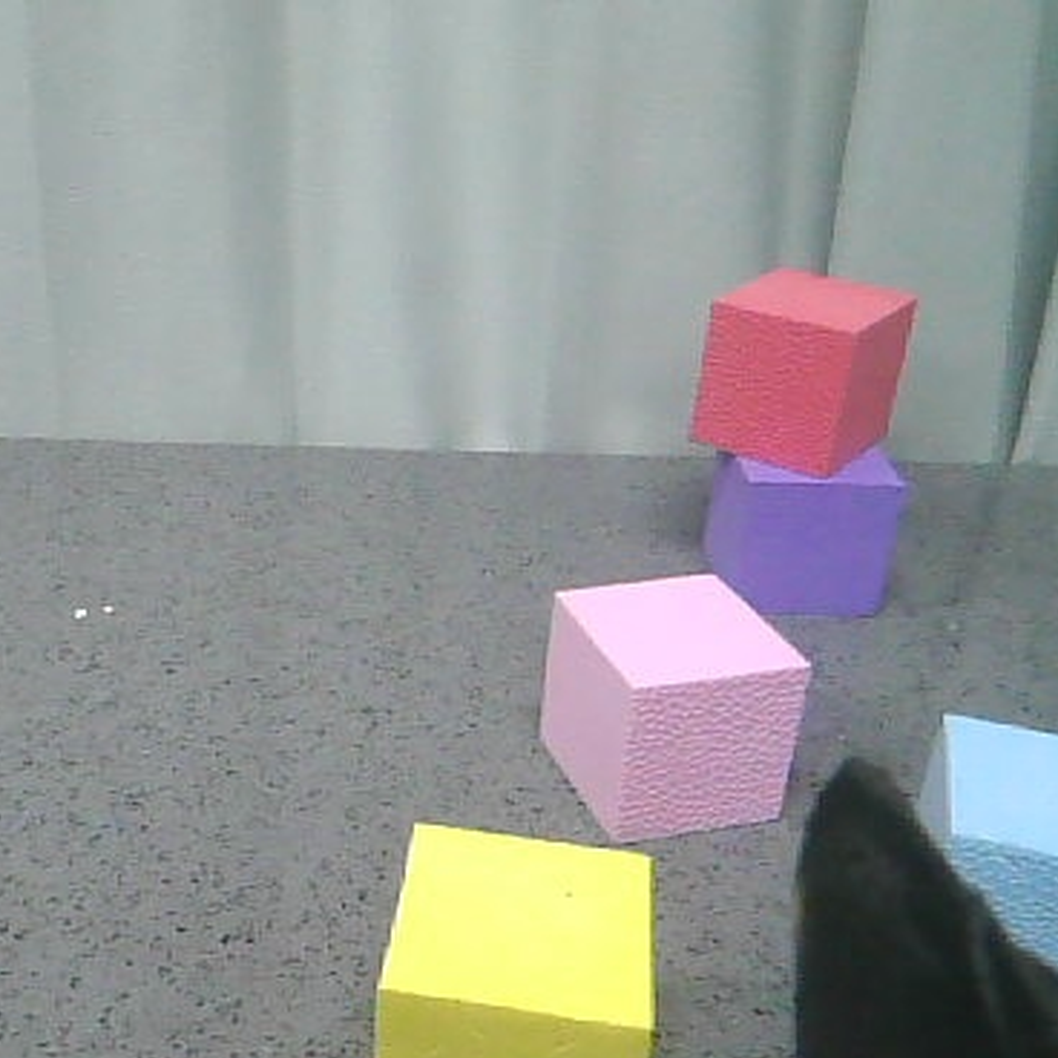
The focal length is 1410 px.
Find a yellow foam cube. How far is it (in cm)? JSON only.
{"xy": [513, 993], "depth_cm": 31.0}
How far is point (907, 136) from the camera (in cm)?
64.2
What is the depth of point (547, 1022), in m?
0.306
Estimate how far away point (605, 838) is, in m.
0.455
